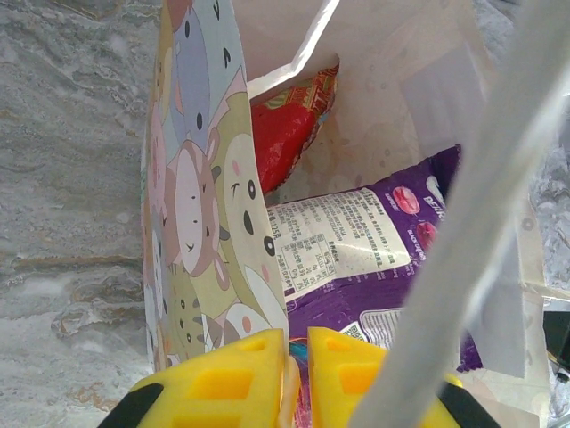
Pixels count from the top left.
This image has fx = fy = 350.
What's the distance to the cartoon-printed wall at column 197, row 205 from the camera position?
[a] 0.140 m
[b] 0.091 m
[a]
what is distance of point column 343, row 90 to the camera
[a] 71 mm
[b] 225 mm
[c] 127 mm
[b]
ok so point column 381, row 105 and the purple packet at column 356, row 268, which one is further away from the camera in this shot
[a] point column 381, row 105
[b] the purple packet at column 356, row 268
[a]
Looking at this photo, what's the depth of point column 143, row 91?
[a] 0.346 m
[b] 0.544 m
[a]
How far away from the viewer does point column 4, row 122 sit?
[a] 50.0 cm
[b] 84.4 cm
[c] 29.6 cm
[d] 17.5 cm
[c]
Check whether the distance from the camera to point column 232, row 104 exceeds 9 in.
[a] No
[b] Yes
[a]
